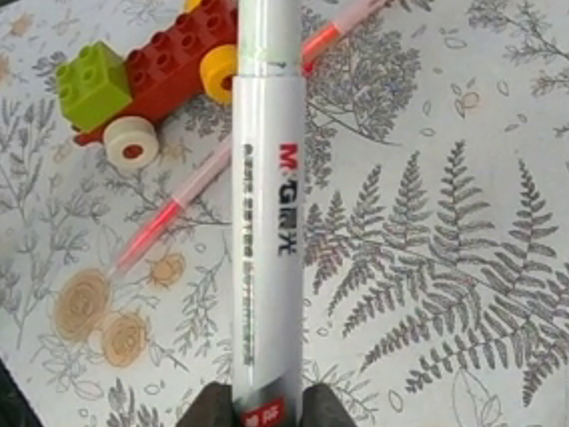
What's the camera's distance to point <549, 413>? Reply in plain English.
Point <549, 413> is at a depth of 29.2 cm.
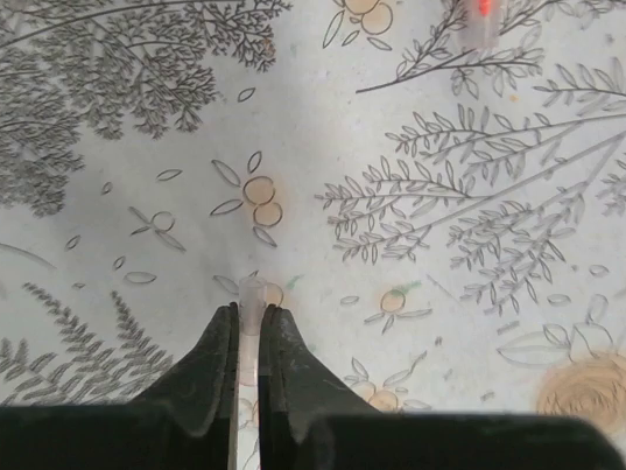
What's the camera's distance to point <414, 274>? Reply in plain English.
Point <414, 274> is at a depth of 16.8 cm.
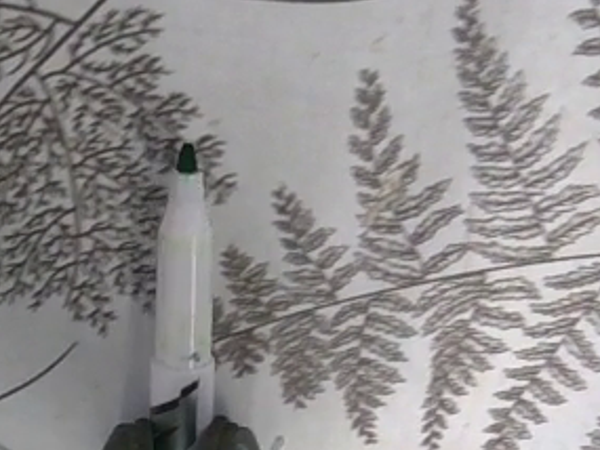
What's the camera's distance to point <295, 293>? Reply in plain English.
Point <295, 293> is at a depth of 14.4 cm.
